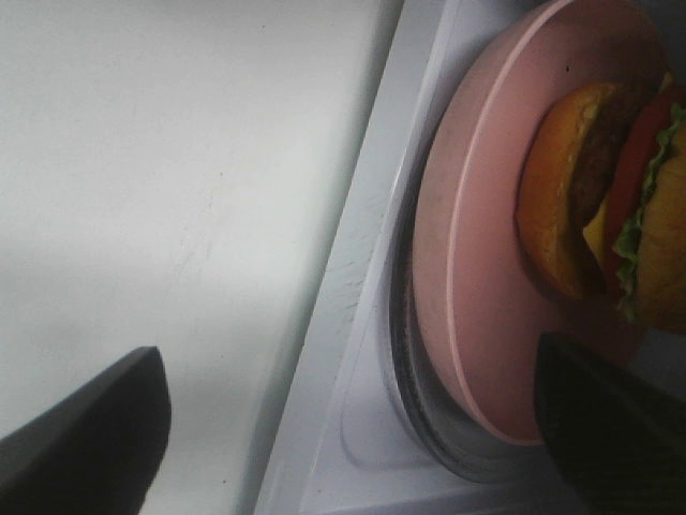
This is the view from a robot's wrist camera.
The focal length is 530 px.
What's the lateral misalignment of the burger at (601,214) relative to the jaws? 10.7 cm to the right
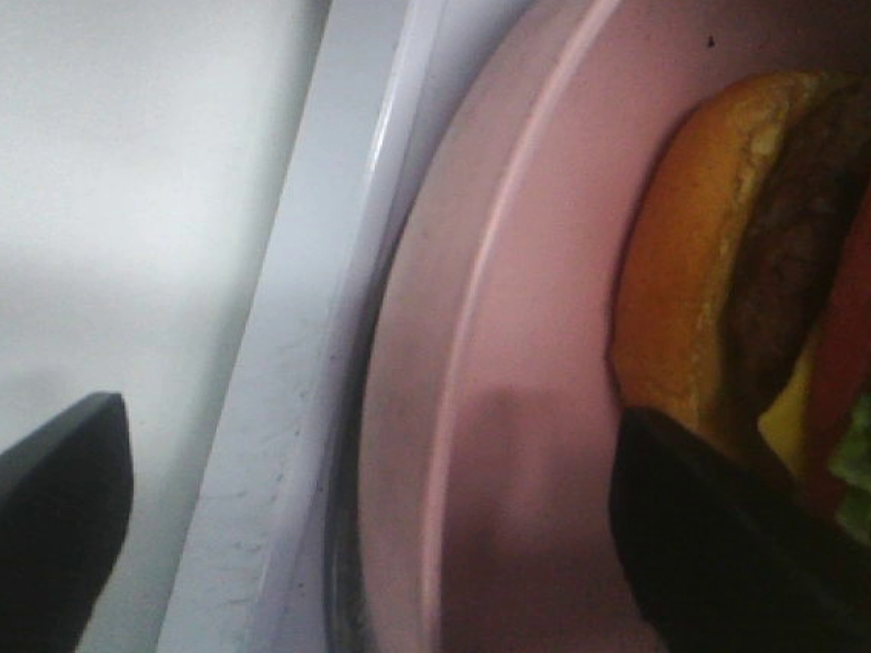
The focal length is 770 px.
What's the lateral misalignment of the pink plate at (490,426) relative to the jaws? 2.3 cm to the right
